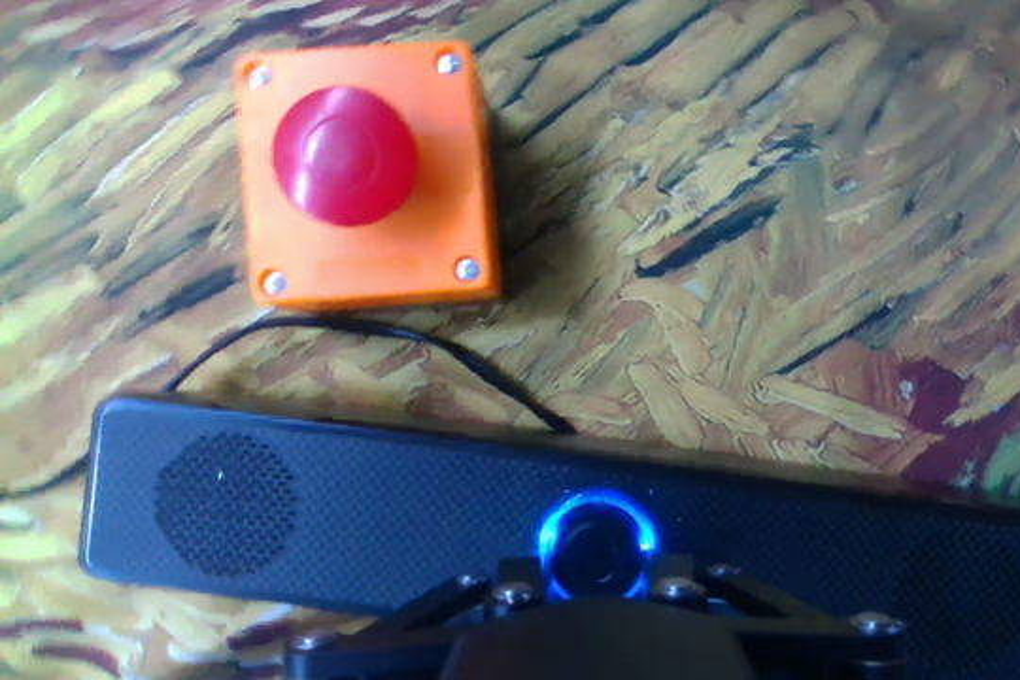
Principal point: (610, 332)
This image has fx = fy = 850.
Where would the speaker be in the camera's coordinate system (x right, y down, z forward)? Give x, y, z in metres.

(-0.108, 0.053, 0.265)

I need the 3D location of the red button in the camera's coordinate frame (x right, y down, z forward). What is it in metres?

(-0.072, -0.051, 0.230)

